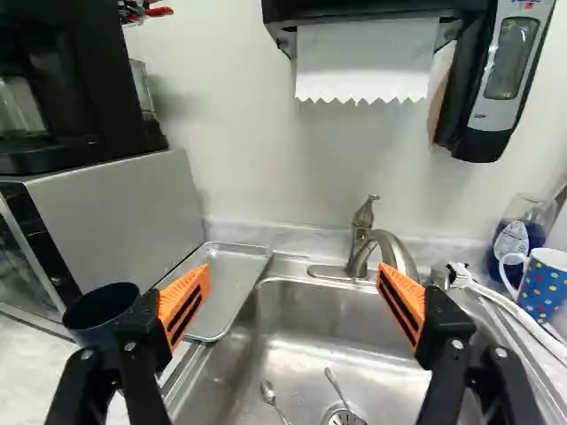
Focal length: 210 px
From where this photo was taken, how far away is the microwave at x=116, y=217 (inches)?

about 15.9 inches

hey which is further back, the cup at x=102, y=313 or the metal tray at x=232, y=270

the metal tray

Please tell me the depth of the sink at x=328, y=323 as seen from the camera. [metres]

about 0.573 metres

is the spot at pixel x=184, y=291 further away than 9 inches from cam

nope

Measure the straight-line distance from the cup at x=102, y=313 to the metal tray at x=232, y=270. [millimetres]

about 308 millimetres

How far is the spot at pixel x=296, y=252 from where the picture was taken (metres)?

about 0.665 metres

